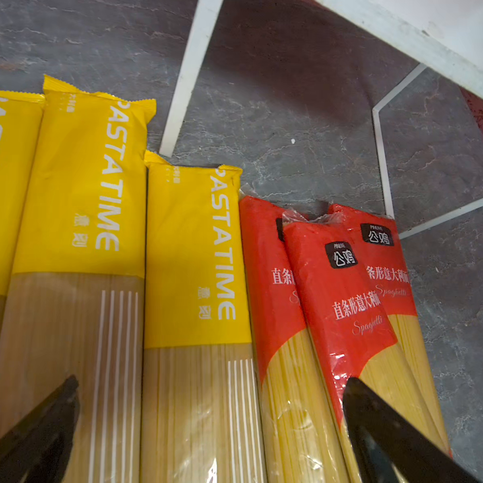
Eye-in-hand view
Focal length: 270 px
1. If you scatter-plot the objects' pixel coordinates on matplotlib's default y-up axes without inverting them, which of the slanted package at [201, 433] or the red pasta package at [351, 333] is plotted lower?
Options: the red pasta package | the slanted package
the red pasta package
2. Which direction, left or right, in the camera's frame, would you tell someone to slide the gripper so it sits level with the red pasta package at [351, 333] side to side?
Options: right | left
right
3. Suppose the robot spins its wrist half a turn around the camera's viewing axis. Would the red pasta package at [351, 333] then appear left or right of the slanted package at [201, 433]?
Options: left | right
left
